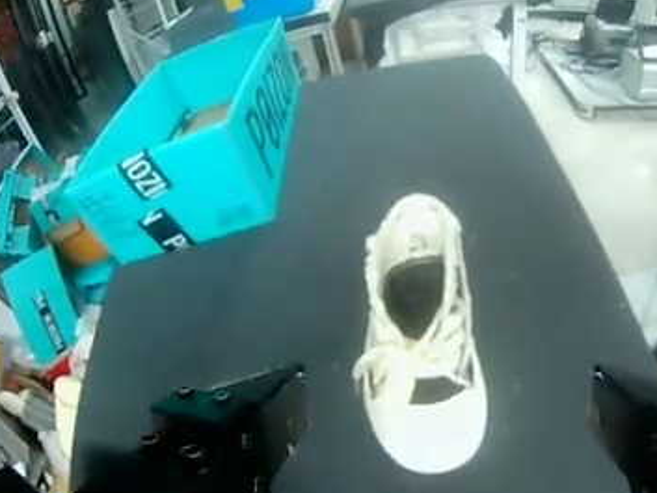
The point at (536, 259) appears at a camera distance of 36.3 cm.
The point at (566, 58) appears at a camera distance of 175.5 cm.
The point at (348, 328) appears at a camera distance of 38.7 cm.
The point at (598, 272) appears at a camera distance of 32.8 cm.
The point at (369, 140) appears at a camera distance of 57.4 cm.
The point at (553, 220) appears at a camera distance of 38.6 cm.
